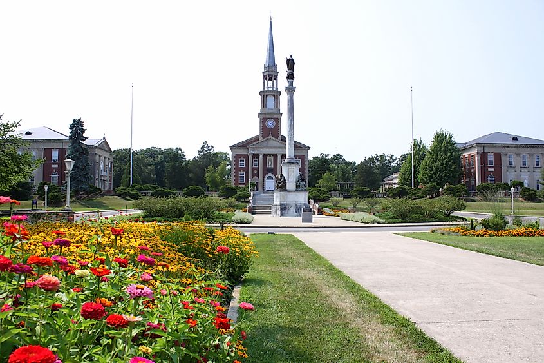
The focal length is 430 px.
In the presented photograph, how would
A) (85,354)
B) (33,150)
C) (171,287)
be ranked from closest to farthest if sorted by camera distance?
(85,354) < (171,287) < (33,150)

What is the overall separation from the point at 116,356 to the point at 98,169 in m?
78.1

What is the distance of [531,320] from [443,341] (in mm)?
1675

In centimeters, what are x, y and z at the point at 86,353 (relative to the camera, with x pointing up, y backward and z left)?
(-89, -222, 97)

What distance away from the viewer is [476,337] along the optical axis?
16.2 ft

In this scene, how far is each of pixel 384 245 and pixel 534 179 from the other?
238ft

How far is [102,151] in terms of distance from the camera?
3019 inches

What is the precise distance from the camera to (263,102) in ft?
250

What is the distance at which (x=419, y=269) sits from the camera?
9719mm

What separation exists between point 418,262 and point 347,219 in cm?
2048

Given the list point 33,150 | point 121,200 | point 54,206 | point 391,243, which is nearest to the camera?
point 391,243

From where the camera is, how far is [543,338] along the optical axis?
4.89 metres

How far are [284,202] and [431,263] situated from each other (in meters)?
26.9

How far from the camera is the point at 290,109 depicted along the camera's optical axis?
3988 cm

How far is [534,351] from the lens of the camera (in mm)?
4469

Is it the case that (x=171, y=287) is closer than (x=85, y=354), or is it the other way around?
(x=85, y=354)

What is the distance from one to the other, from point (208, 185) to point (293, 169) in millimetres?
42198

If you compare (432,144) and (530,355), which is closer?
(530,355)

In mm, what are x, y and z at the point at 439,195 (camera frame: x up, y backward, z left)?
(-2086, -65688, -25831)

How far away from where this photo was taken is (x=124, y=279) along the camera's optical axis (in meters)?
3.41

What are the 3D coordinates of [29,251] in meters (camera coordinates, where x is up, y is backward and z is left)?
(-0.79, -4.77, 2.71)

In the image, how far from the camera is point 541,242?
15.3 m

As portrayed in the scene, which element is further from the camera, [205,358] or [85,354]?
[205,358]
